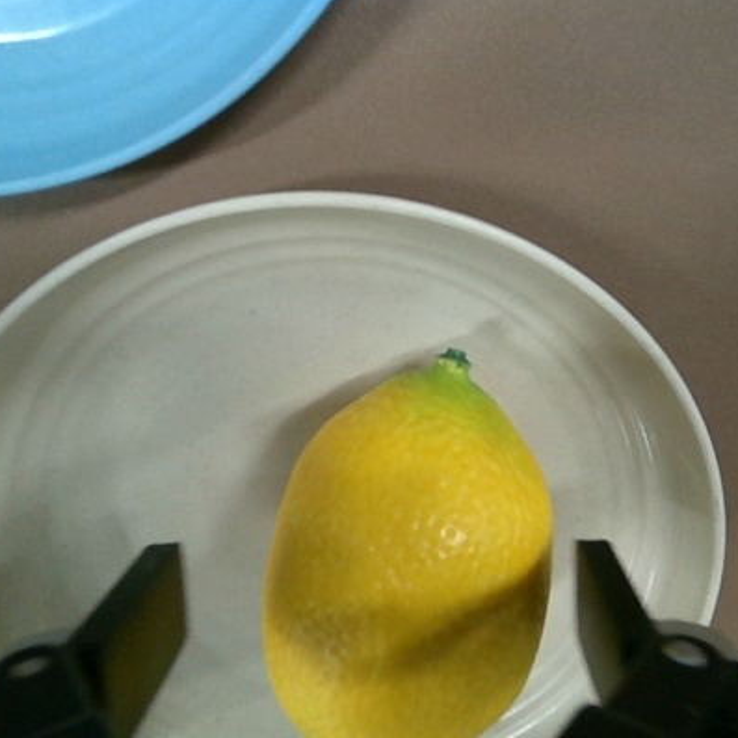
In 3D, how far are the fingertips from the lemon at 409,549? approx. 3.1 centimeters
